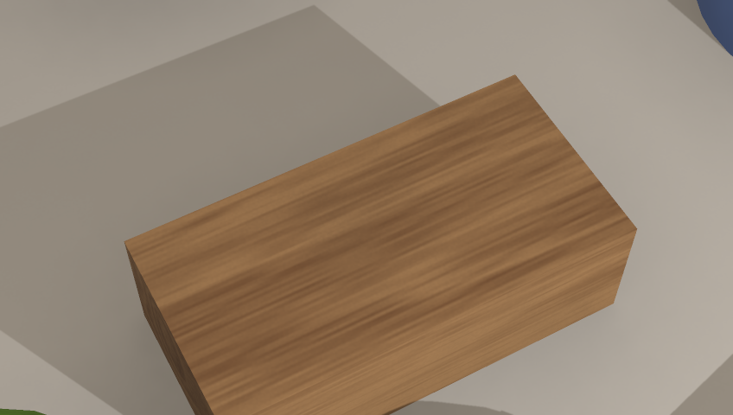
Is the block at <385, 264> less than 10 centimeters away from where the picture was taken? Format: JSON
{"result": false}
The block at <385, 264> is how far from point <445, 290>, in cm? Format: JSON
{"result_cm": 1.5}
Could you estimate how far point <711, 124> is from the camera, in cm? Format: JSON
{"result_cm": 35.2}
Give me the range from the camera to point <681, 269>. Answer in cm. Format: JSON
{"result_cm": 32.5}
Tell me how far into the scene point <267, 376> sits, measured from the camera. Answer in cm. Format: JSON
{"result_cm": 27.1}
